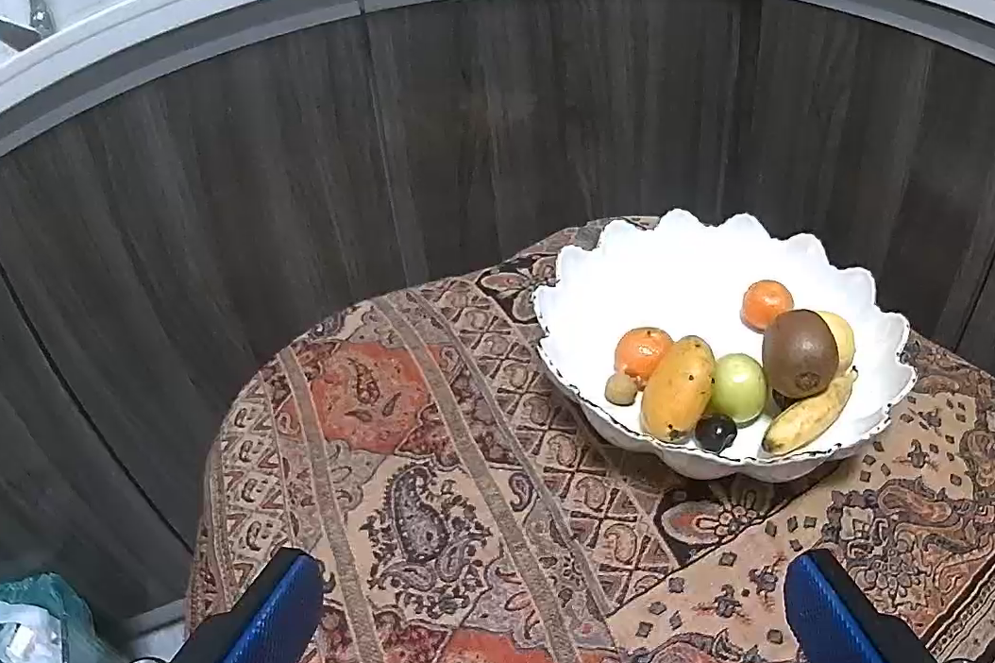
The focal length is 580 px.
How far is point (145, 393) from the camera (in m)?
0.507
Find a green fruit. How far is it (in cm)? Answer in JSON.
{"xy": [738, 387], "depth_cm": 38.1}
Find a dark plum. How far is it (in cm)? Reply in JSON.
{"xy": [716, 433], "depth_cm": 37.4}
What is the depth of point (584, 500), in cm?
36.8
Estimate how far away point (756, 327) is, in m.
0.471
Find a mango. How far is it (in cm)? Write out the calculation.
Pixel: (679, 387)
Endpoints: (649, 375), (708, 404)
Size in the image = sqrt((708 - 649)^2 + (404 - 375)^2) = 66 px
Real size: about 4.4 cm
Depth = focal length * real size / size in the image = 580 * 4.4 / 66 = 38.7 cm
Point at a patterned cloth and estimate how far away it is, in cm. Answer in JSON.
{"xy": [521, 645], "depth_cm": 29.3}
